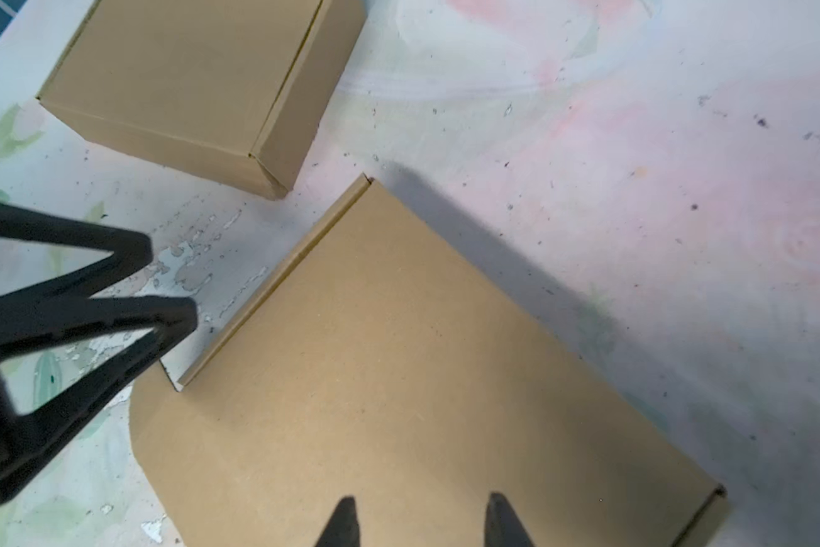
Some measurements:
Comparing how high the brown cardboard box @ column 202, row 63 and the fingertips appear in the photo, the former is higher.
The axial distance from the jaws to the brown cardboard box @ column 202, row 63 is 25 centimetres.
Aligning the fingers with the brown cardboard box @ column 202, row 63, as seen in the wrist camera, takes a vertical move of 8 centimetres up.
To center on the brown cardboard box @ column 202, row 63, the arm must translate left.
